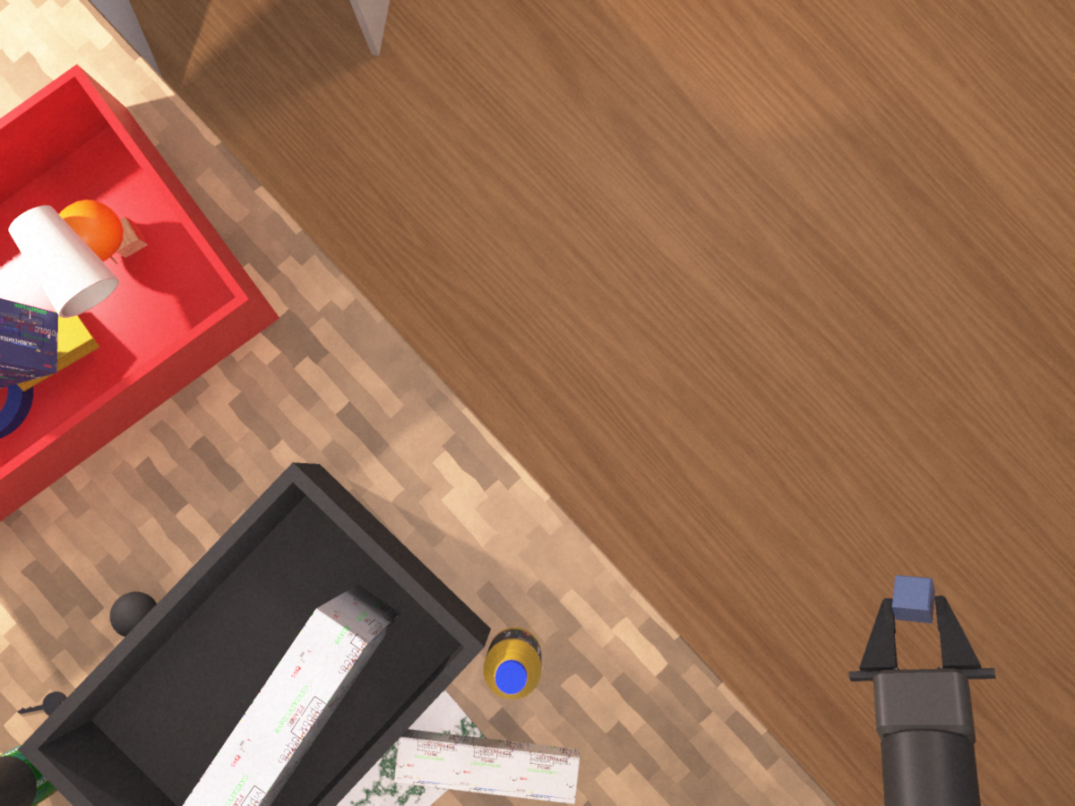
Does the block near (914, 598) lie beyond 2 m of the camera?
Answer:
No.
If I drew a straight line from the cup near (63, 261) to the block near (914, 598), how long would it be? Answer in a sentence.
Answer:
It comes to 0.844 m.
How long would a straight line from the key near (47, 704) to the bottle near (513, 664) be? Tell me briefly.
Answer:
0.528 m or so.
